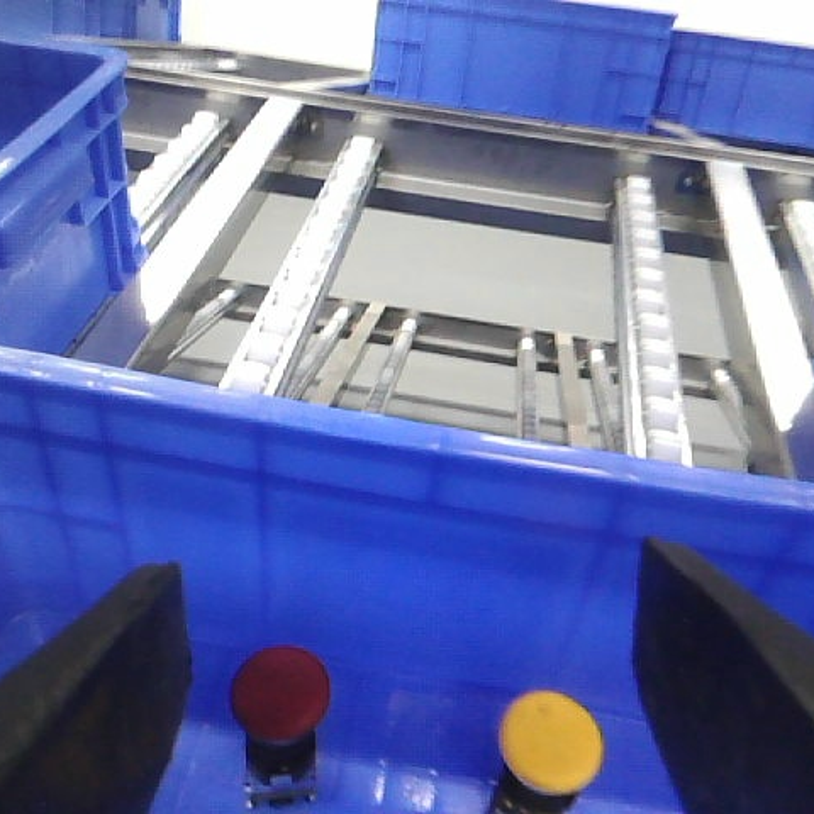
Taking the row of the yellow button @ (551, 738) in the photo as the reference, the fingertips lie above it.
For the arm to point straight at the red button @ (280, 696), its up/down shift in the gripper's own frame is 6 inches down.
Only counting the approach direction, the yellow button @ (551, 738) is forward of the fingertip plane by 6 inches.
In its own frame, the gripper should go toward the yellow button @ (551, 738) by 2 inches to the right and 7 inches down.
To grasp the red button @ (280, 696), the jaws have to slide left.
